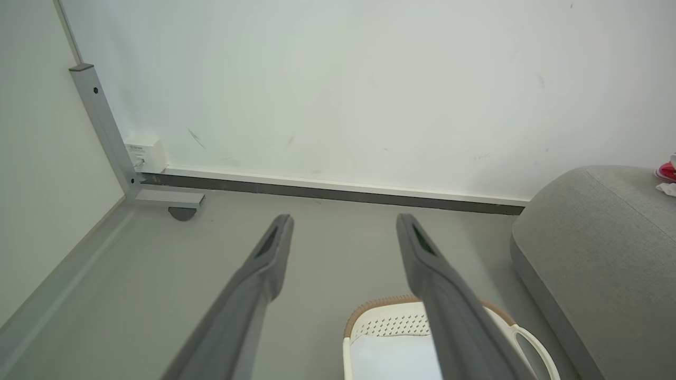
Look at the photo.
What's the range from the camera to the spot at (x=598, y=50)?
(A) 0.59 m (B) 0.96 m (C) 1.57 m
A
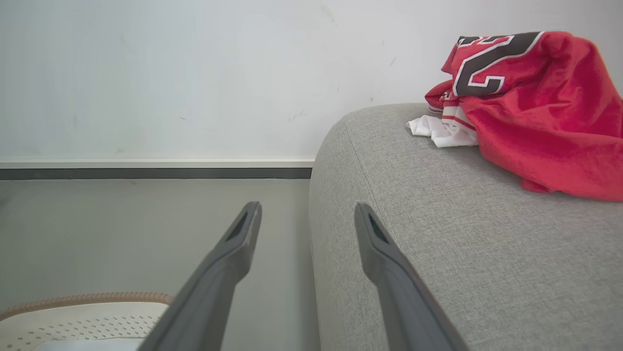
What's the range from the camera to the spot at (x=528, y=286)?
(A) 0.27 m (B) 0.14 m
B
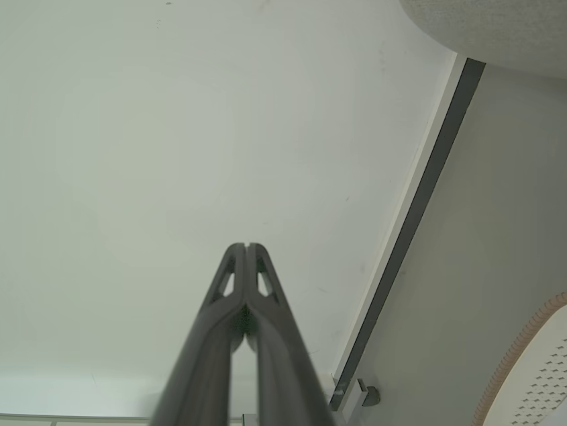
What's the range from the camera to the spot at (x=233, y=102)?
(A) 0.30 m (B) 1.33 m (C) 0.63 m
C
